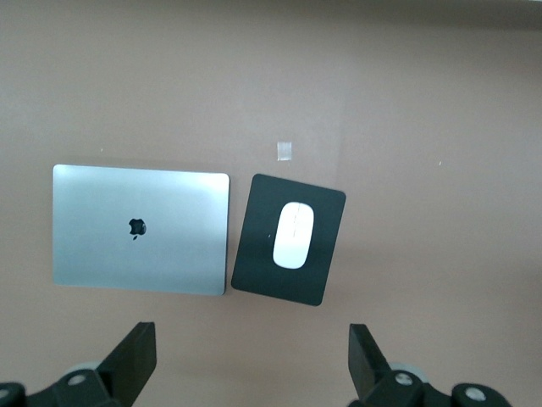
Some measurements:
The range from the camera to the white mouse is 56.4 centimetres.
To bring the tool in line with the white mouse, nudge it right.
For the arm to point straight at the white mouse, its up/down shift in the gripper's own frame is 0.4 centimetres up.
